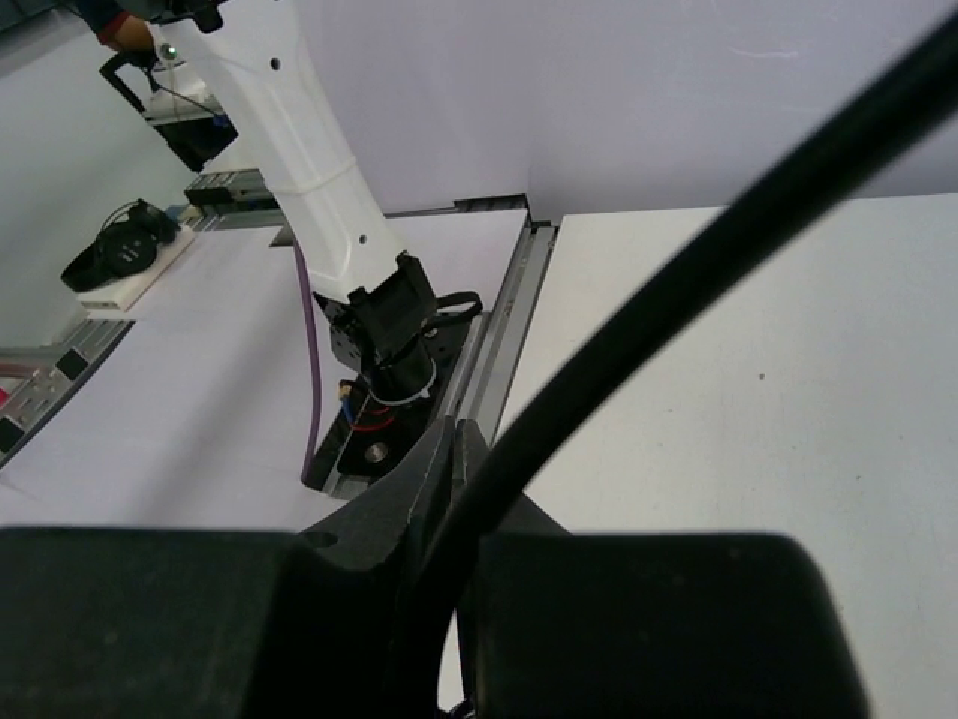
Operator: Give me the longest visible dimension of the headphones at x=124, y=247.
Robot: 152 mm
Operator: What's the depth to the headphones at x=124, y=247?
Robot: 792 mm
